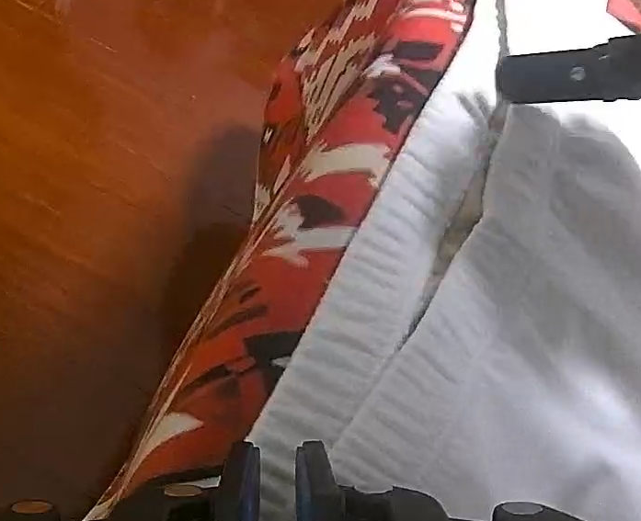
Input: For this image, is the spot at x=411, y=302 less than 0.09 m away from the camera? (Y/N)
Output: N
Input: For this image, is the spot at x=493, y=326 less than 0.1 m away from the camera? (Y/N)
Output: N
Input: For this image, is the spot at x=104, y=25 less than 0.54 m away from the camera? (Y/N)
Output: N
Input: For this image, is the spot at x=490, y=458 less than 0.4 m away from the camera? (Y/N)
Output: Y
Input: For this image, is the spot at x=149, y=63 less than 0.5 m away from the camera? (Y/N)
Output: N
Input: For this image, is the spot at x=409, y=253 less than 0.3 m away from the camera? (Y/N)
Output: Y
